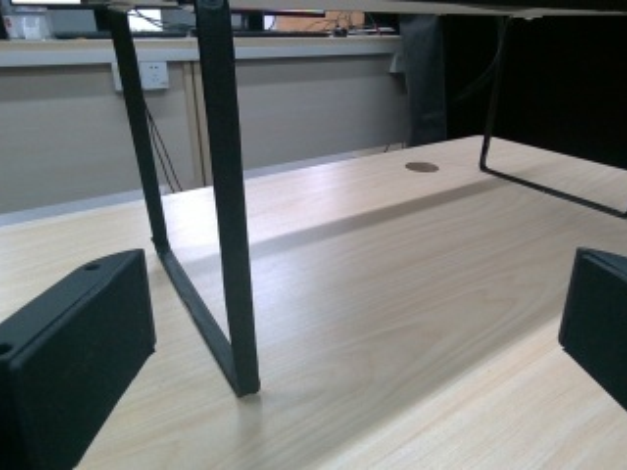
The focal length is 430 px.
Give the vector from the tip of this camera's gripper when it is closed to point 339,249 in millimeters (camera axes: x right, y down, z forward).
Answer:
(10, 4, 208)

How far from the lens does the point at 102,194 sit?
4.950 ft

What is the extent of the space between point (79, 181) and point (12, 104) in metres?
0.29

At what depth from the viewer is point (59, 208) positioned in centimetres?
145.0

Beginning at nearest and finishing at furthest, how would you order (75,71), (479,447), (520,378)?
(479,447) < (520,378) < (75,71)

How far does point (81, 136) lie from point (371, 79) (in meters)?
1.34

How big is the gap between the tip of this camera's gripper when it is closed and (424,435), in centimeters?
10.2

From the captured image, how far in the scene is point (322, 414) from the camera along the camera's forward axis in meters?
0.18

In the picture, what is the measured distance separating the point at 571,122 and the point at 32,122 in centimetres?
145.0

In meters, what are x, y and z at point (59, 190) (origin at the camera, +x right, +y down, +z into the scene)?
(-0.860, -0.150, 1.435)

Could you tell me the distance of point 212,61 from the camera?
12.5 centimetres

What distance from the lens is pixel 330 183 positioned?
18.23 inches

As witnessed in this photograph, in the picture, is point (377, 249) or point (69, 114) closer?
point (377, 249)

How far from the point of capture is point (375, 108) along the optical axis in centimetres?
218.2

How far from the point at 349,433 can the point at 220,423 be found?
54 mm

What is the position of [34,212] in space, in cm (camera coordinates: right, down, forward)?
(-93.6, -7.6, 141.7)

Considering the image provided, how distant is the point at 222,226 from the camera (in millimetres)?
145

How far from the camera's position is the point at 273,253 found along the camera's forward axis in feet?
1.03

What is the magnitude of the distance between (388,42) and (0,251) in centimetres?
209.3

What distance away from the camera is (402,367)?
0.21 m

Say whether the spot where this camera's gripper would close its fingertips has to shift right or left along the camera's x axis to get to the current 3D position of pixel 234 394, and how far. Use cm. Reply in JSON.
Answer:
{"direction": "left", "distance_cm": 4.6}

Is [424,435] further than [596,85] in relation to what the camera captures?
No

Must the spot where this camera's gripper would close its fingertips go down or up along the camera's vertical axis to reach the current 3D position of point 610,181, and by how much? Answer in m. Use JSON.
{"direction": "up", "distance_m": 0.069}

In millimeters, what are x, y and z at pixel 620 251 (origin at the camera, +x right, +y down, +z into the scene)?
(236, 13, 324)

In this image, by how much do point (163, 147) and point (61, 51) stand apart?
1.689 ft

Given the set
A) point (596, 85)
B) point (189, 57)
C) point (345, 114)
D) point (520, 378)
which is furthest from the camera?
point (345, 114)

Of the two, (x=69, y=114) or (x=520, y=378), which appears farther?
(x=69, y=114)
